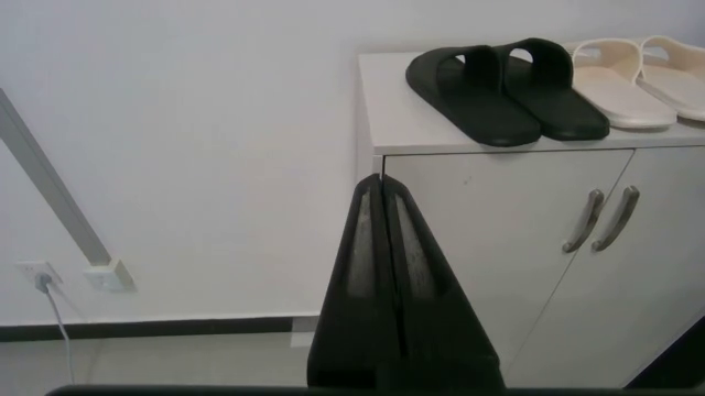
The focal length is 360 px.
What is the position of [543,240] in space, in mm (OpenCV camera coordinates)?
(194, 37, 353)

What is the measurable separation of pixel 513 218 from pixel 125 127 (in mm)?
518

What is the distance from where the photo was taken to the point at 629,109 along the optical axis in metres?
0.30

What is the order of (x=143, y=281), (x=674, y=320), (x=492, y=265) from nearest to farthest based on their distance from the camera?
1. (x=492, y=265)
2. (x=674, y=320)
3. (x=143, y=281)

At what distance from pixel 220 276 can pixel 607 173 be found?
2.121ft

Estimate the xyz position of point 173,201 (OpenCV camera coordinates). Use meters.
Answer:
(-0.289, -0.003, 0.588)

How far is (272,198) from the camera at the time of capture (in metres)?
0.59

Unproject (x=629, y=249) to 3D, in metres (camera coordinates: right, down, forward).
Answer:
(0.297, 0.048, 0.371)

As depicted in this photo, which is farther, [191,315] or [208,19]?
[191,315]

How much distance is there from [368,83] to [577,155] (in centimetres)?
20.5

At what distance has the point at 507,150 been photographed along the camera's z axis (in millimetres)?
281

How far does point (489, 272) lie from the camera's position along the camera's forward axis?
37.8 centimetres

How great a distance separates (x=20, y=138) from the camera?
499 millimetres

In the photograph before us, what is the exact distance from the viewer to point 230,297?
74.6 centimetres

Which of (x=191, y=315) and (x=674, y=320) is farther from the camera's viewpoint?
(x=191, y=315)

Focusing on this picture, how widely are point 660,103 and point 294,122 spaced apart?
409mm

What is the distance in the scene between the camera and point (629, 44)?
0.34 m

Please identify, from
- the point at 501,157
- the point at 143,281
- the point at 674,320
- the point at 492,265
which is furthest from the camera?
the point at 143,281

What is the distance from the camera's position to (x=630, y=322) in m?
0.47

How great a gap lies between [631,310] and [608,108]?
296 mm

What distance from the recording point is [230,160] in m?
0.55

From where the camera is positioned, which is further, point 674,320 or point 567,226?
point 674,320

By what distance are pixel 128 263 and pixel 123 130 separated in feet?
0.94
